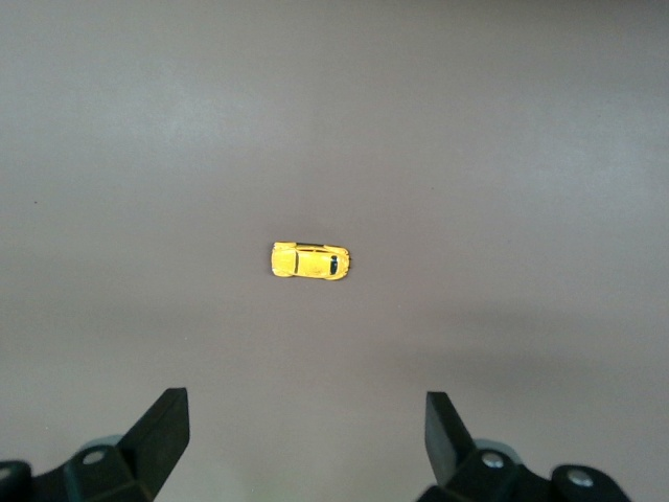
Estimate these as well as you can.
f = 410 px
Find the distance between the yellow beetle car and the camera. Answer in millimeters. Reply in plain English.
I'd estimate 535 mm.
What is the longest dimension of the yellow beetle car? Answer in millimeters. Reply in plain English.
Probably 105 mm.
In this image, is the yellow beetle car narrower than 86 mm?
yes
